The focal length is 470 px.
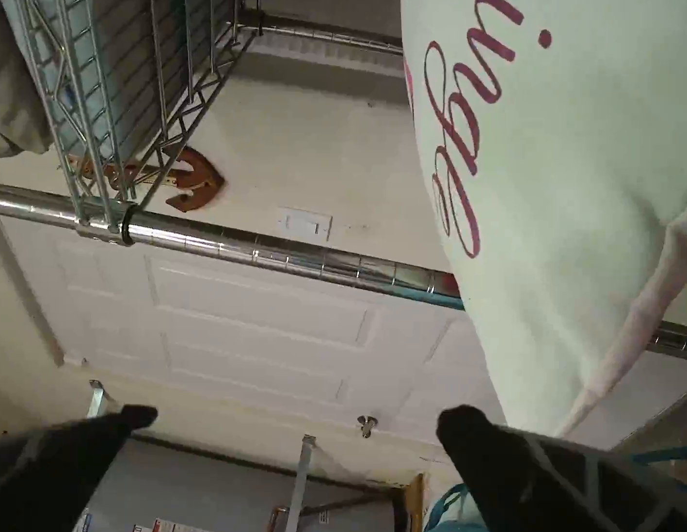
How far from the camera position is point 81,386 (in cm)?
175.0

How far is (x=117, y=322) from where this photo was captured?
4.751 feet

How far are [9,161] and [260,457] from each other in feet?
5.140

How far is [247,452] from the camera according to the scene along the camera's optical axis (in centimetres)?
199.6

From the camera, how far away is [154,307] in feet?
4.469

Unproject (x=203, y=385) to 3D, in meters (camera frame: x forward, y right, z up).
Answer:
(1.659, -0.503, -0.436)

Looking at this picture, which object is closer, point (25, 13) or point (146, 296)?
point (25, 13)

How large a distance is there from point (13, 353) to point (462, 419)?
2.017 metres

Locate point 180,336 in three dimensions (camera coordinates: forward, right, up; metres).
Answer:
(1.459, -0.516, -0.224)

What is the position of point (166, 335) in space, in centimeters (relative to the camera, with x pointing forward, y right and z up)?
(146.1, -56.5, -21.9)

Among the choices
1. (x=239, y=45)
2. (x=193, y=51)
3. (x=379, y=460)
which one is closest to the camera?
(x=193, y=51)

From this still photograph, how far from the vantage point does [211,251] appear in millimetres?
350

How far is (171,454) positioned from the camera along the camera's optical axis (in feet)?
6.310

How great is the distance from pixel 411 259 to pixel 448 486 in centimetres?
120.5

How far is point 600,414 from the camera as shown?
1.454 metres

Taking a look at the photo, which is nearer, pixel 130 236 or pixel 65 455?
pixel 65 455

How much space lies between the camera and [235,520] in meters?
1.654

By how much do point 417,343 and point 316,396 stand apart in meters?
0.468

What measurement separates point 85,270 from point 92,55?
1.131 m

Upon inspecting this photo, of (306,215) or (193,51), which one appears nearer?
(193,51)

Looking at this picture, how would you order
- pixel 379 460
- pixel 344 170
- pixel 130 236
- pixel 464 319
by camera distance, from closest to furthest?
pixel 130 236
pixel 344 170
pixel 464 319
pixel 379 460

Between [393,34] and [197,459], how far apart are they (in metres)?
1.825

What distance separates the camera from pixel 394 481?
6.412 feet
